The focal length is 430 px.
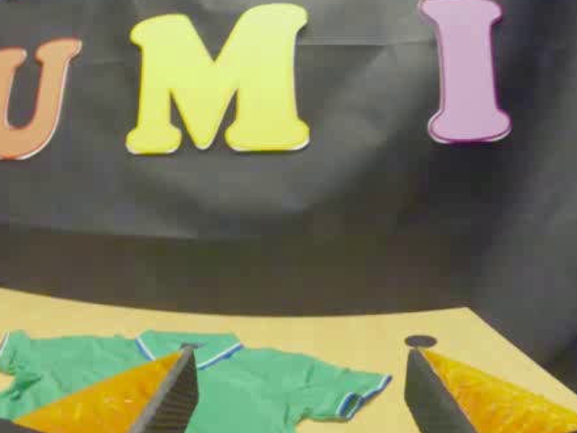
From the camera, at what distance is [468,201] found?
1.619 feet

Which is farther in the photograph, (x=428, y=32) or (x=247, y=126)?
(x=247, y=126)

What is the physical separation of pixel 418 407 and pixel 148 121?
1.730ft

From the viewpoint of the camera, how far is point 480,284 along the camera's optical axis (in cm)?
53.7

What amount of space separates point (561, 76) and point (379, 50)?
0.223 metres

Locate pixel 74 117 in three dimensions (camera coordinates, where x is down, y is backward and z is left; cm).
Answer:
(-15.9, -55.5, 32.4)

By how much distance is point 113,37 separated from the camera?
0.511 meters

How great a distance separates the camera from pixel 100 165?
1.876 ft

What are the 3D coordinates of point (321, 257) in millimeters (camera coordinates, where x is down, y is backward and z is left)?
(64, -564, -45)

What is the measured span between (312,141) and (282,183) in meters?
0.072

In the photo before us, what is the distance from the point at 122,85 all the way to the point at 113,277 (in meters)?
0.334

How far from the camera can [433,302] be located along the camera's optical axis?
1.862ft

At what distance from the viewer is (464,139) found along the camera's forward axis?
458 mm

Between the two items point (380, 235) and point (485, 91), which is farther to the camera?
point (380, 235)

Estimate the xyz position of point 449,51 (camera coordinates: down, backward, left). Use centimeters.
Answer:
(-21.0, -42.1, -18.4)

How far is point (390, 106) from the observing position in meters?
0.461

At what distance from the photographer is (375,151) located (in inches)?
19.20

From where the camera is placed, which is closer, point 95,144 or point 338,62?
point 338,62

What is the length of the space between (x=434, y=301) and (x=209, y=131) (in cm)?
40.9

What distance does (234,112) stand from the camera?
1.678 feet

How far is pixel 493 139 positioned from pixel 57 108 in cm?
62.2
